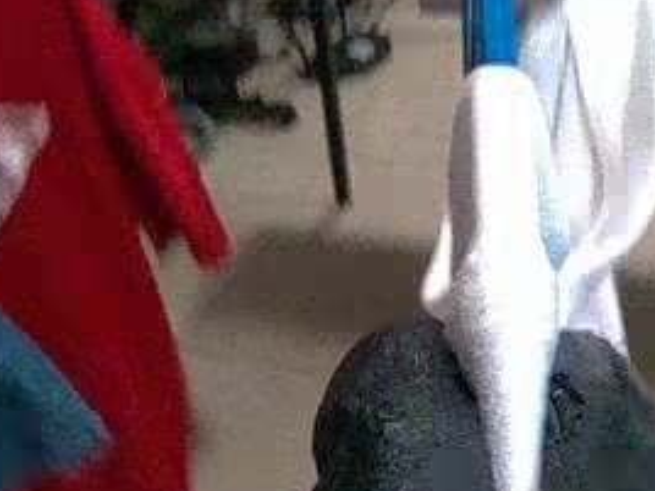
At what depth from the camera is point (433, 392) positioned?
7.3 centimetres

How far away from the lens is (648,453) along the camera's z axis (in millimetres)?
67

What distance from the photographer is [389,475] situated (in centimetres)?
6.5

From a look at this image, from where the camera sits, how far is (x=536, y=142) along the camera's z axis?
93 millimetres

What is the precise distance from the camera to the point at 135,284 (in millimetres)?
848

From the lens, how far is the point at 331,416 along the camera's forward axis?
0.08 m

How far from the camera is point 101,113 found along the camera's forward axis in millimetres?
763

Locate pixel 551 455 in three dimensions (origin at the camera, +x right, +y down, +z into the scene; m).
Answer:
(0.016, 0.015, 0.068)

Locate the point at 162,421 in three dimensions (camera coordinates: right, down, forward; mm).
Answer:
(-151, 164, 914)

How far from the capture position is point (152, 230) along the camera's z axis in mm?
821

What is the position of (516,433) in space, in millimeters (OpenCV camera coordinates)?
(13, 14, 70)

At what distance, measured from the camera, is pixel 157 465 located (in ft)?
3.04
